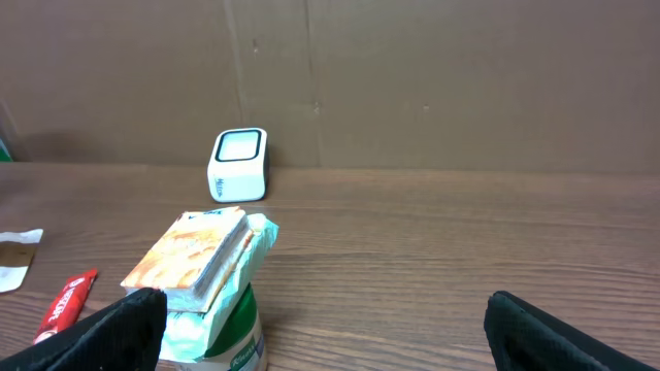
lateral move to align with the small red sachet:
26.8 cm left
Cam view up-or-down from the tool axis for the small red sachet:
Down
